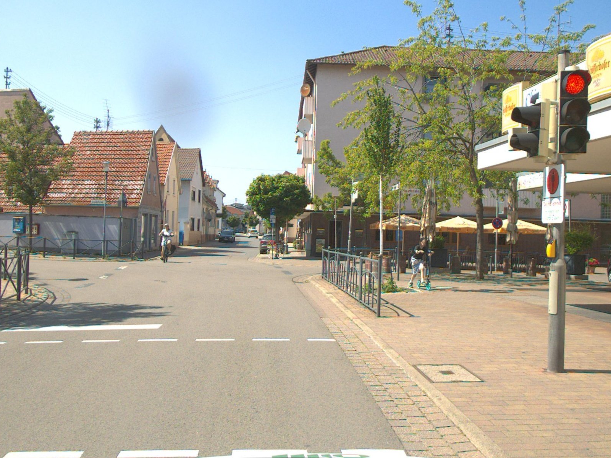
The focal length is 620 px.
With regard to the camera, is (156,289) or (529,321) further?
(156,289)

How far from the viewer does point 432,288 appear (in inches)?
618

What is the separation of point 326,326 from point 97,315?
4.49 metres

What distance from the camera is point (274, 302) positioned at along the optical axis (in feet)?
43.2

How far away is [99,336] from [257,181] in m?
29.9

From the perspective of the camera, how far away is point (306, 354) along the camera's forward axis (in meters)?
7.39

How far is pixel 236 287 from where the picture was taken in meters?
17.0

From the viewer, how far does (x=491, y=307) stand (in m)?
11.8

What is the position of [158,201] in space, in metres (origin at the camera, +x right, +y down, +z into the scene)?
(-10.23, -1.80, 42.58)

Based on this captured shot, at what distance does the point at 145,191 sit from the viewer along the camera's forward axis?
126ft

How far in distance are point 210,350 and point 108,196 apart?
106 ft

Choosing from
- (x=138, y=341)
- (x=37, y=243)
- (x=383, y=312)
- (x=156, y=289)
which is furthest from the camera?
(x=37, y=243)

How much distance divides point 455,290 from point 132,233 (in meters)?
24.7

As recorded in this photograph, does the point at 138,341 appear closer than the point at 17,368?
No

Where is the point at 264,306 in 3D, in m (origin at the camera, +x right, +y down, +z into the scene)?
(-0.83, 1.48, 12.36)

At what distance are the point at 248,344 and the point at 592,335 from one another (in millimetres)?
4811

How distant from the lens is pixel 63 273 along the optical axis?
21.3 metres

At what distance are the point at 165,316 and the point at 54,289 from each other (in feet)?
26.2

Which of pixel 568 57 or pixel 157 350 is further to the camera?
pixel 157 350

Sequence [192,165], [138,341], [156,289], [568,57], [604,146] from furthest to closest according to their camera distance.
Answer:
[192,165], [156,289], [604,146], [138,341], [568,57]

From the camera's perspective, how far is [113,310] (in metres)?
12.0

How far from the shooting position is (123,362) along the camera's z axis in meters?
6.87

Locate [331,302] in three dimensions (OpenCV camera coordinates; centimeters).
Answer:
(57, 152, 1346)
